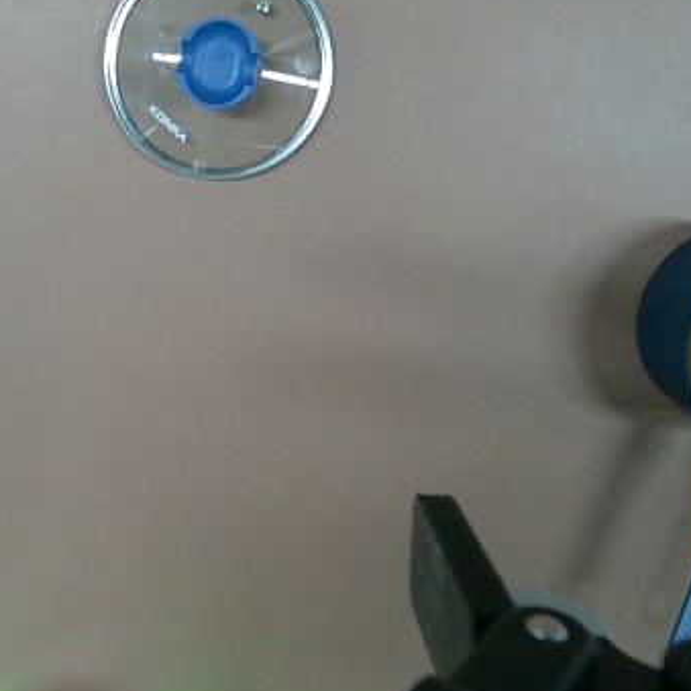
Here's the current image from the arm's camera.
- Is the blue knob's width bigger than 10 cm?
- No.
- distance camera the blue knob
Use centimeters.
- 54.6 cm.
